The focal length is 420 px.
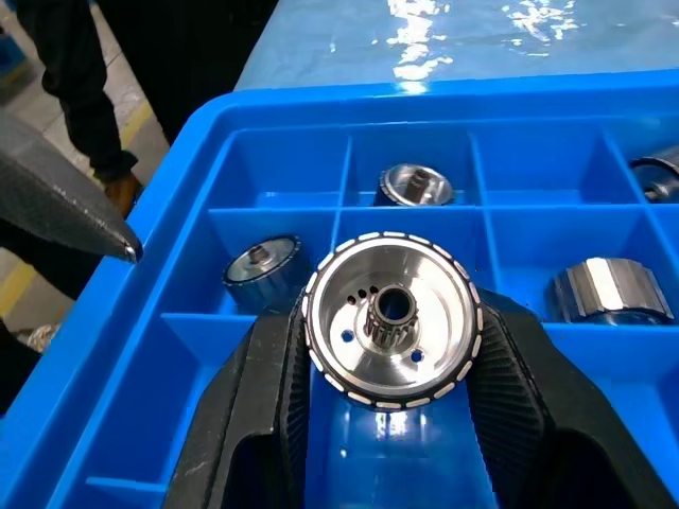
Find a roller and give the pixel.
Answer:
(390, 318)

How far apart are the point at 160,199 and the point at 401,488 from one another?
0.396 feet

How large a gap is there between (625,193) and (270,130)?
5.54 inches

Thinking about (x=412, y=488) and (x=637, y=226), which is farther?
(x=637, y=226)

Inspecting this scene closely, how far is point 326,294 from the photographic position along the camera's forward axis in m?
0.086

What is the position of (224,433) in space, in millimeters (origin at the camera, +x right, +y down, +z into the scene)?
(-16, 26, 60)

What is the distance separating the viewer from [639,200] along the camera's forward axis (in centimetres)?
14.5

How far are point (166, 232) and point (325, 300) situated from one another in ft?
0.260

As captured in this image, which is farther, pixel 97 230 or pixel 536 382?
pixel 97 230

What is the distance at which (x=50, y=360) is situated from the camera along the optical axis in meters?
0.106

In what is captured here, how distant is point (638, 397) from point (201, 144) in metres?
0.178

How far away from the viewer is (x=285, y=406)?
0.208 feet

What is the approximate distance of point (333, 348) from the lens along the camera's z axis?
0.084 m

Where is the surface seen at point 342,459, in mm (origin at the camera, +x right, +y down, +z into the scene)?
(3, 64, 129)

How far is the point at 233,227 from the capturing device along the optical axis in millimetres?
163

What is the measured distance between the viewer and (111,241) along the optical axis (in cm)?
9.1

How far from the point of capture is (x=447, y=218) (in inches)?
5.84

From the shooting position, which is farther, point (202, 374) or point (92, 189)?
point (202, 374)
